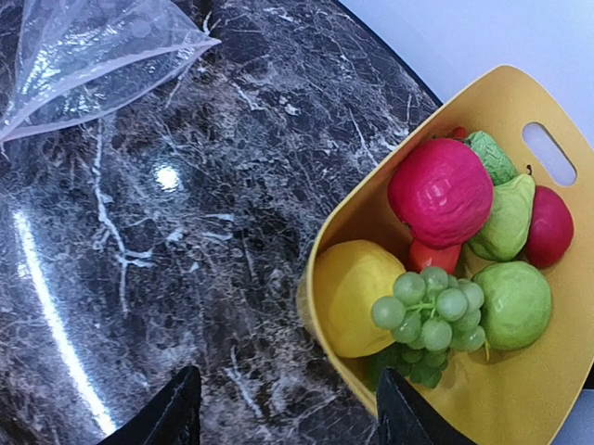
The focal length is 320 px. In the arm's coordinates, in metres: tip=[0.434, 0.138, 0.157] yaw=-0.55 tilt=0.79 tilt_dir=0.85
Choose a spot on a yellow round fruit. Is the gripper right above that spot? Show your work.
Yellow round fruit: pixel (355, 273)
Spot straight below the gripper: (259, 352)
Error right in the picture ~ 0.049 m
Error up in the picture ~ 0.050 m
Picture right, in the arm's axes = (cos(yaw), sin(yaw)) = (cos(-0.55), sin(-0.55)) = (0.853, -0.523)
Picture up, in the arm's axes = (-sin(yaw), cos(yaw)) = (0.523, 0.853)
Move = error right * picture right + error up * picture up = 0.049 * (0.853, -0.523) + 0.050 * (0.523, 0.853) = (0.068, 0.017) m
Target = tip + move = (0.434, 0.138) + (0.068, 0.017) = (0.502, 0.155) m
Length of the move = sqrt(0.068**2 + 0.017**2) = 0.070 m
Lined up (within 0.02 m)? 0.070 >= 0.02, so no
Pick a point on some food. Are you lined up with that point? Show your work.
Food: pixel (551, 226)
Spot straight below the gripper: (259, 352)
Error right in the picture ~ 0.263 m
Error up in the picture ~ 0.089 m
Picture right, in the arm's axes = (cos(yaw), sin(yaw)) = (cos(-0.55), sin(-0.55)) = (0.853, -0.523)
Picture up, in the arm's axes = (-sin(yaw), cos(yaw)) = (0.523, 0.853)
Move = error right * picture right + error up * picture up = 0.263 * (0.853, -0.523) + 0.089 * (0.523, 0.853) = (0.271, -0.062) m
Target = tip + move = (0.434, 0.138) + (0.271, -0.062) = (0.705, 0.076) m
Length of the move = sqrt(0.271**2 + (-0.062)**2) = 0.278 m
Lined up (within 0.02 m)? 0.278 >= 0.02, so no
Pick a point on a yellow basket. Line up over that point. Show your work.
Yellow basket: pixel (512, 399)
Spot straight below the gripper: (259, 352)
Error right in the picture ~ 0.201 m
Error up in the picture ~ -0.058 m
Picture right, in the arm's axes = (cos(yaw), sin(yaw)) = (cos(-0.55), sin(-0.55)) = (0.853, -0.523)
Picture up, in the arm's axes = (-sin(yaw), cos(yaw)) = (0.523, 0.853)
Move = error right * picture right + error up * picture up = 0.201 * (0.853, -0.523) + (-0.058) * (0.523, 0.853) = (0.141, -0.155) m
Target = tip + move = (0.434, 0.138) + (0.141, -0.155) = (0.575, -0.017) m
Length of the move = sqrt(0.141**2 + (-0.155)**2) = 0.210 m
Lined up before the move (within 0.02 m)? 0.210 >= 0.02, so no
